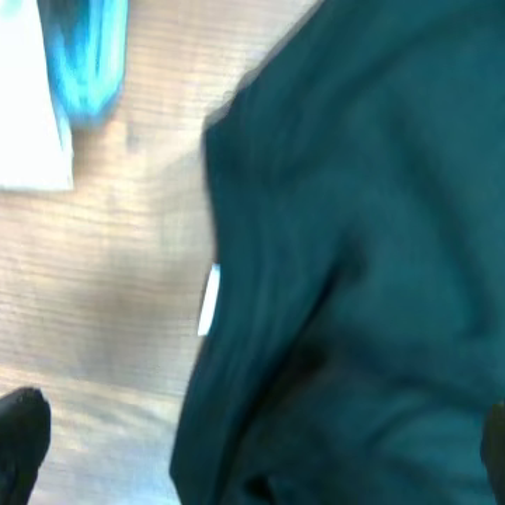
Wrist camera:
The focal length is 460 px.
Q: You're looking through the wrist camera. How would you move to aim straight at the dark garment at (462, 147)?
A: 9.3 cm to the right and 2.2 cm up in the tool frame.
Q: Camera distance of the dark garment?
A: Close to 21.9 cm.
